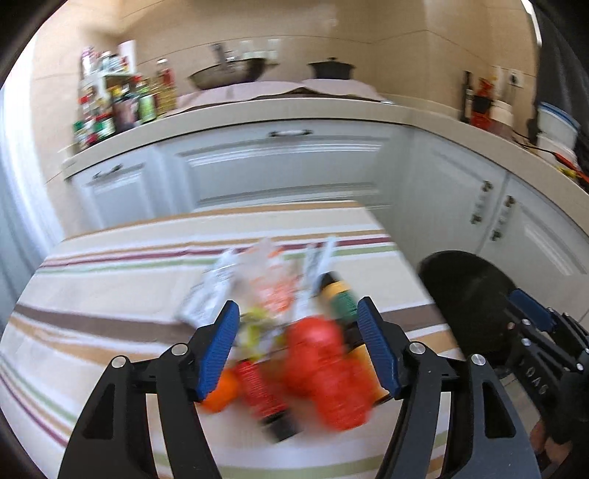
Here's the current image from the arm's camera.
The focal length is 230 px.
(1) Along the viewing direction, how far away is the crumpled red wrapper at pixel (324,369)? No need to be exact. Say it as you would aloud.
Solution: One hundred thirty-four millimetres
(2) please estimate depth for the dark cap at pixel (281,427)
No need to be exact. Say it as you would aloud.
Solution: One hundred eighteen millimetres
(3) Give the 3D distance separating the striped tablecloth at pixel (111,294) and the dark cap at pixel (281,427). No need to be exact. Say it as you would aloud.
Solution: Two hundred seventy-three millimetres
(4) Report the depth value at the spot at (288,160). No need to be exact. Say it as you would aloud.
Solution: Six hundred thirty-nine millimetres
